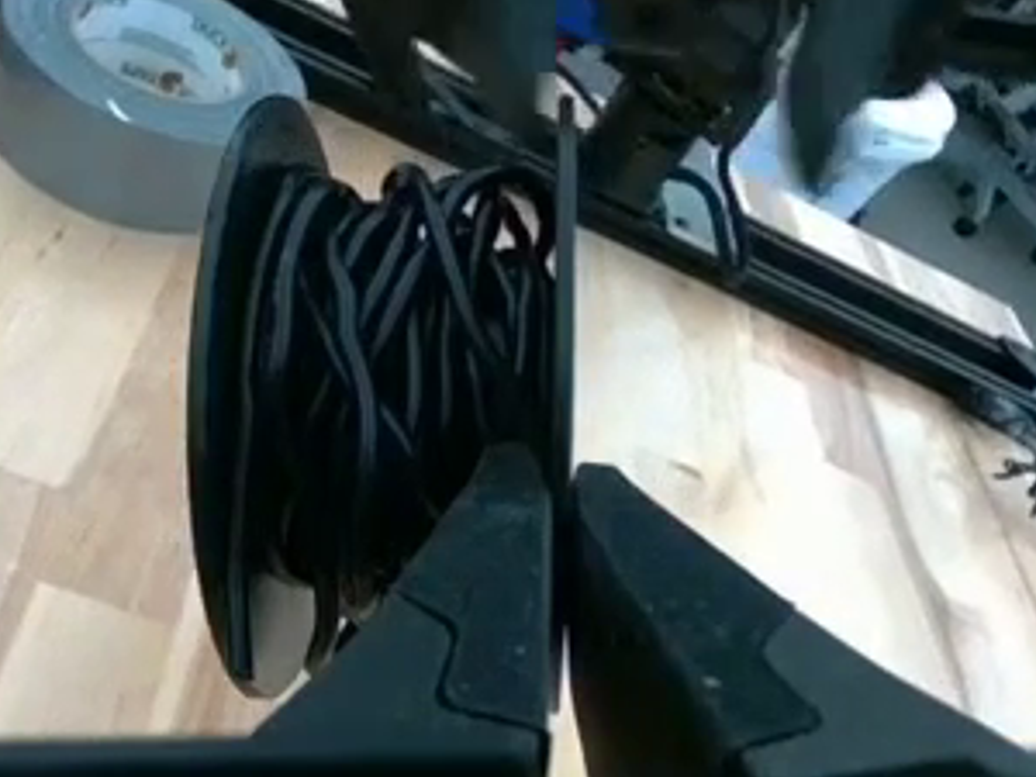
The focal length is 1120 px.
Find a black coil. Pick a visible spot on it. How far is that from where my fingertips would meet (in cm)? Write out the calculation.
Where the fingertips would meet: at (559, 505), depth ≈ 10.9 cm
Black coil: at (402, 378), depth ≈ 12.5 cm
Forward = object depth - fingertip depth = 12.5 - 10.9 = 1.6 cm
Right of the fingertips ≈ -1.6 cm
Down from the fingertips ≈ -1.1 cm
Total distance = √(forward² + right² + down²) = √(1.6² + (-1.6)² + (-1.1)²) = 2.5 cm
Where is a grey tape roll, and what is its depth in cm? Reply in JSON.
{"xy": [112, 105], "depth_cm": 43.6}
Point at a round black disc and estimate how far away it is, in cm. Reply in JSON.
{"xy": [257, 602], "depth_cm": 12.9}
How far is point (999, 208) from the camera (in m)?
3.698
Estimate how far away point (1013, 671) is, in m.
0.535
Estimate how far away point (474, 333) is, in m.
0.124
